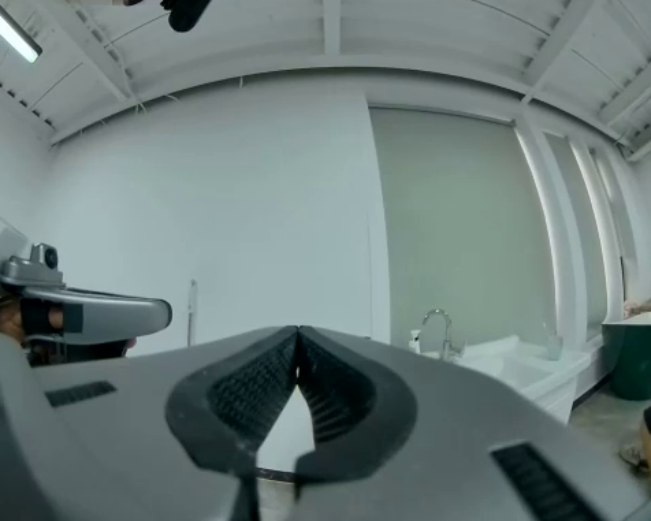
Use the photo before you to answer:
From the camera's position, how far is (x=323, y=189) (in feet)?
3.529

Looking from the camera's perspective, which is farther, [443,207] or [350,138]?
[443,207]

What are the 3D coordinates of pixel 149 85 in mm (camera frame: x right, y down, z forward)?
(-1490, -1454, 996)

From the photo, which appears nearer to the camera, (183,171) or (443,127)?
(183,171)

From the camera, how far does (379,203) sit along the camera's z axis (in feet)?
3.508

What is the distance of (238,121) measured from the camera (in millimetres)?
1138

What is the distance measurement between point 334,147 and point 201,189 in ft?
2.804

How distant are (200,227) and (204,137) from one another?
68.1 cm

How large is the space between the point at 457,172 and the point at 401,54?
961mm

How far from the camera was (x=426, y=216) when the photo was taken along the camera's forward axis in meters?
1.251

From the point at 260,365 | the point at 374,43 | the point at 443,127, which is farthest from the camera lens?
the point at 443,127

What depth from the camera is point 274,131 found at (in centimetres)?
112.3

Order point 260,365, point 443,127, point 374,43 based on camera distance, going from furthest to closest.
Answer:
point 443,127 > point 374,43 > point 260,365

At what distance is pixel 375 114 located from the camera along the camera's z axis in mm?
1337

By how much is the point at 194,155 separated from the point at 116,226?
2.584 ft

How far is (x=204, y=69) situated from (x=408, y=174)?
174.3cm

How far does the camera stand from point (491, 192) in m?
1.280

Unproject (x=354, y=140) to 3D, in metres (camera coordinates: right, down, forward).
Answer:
(0.192, -0.721, 1.119)

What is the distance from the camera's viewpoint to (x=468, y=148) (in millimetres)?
1320

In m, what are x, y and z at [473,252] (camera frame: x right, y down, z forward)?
(0.977, -0.027, 1.232)

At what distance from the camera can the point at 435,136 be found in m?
1.324

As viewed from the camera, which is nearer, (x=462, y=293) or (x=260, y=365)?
(x=260, y=365)

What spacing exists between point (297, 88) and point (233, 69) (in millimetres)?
509
